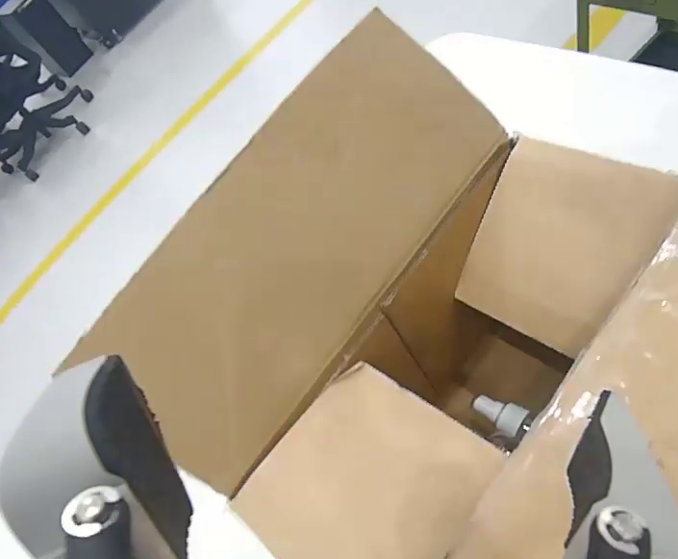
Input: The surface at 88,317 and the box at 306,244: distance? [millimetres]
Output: They're about 1785 millimetres apart.
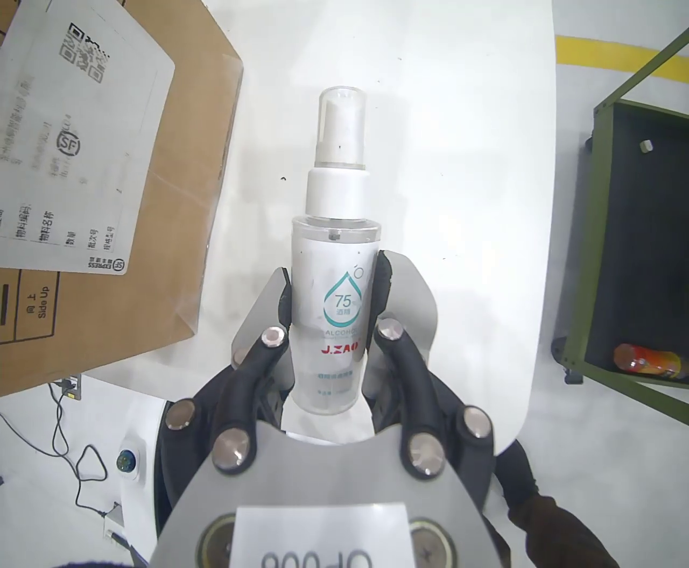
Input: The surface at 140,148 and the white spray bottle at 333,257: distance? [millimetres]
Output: They're about 133 millimetres apart.
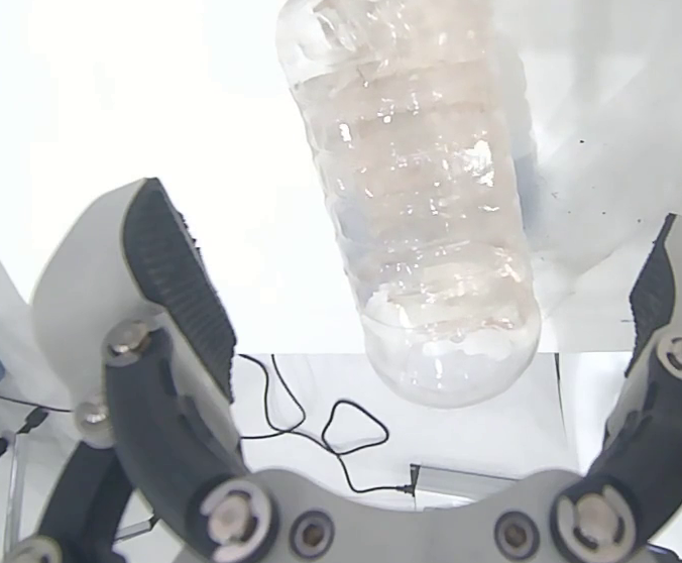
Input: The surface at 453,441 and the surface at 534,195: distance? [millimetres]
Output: They're about 1066 millimetres apart.
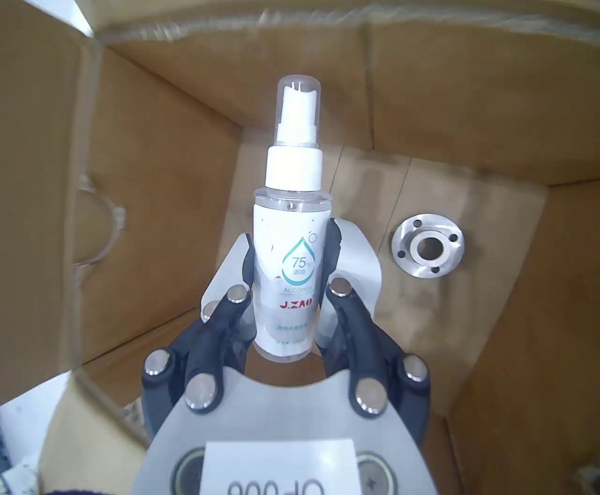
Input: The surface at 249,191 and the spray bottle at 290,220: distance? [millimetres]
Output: They're about 174 millimetres apart.
